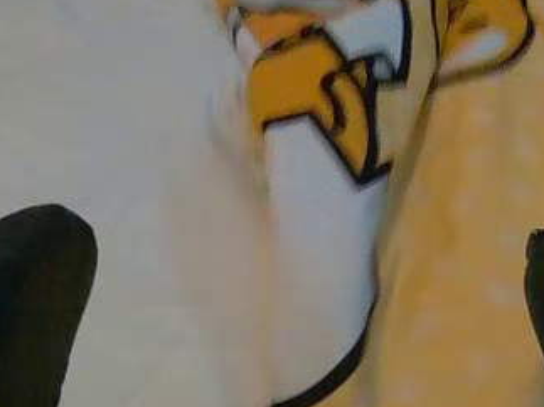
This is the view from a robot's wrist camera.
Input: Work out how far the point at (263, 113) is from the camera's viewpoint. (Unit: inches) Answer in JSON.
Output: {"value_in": 12.1}
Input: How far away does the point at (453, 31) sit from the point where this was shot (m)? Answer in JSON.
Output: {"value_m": 0.376}
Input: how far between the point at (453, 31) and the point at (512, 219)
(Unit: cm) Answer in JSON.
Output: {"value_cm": 12.4}
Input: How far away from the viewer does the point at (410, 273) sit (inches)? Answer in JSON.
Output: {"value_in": 11.6}
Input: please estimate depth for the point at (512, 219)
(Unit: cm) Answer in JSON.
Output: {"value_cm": 30.4}
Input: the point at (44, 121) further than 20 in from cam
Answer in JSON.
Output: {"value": false}
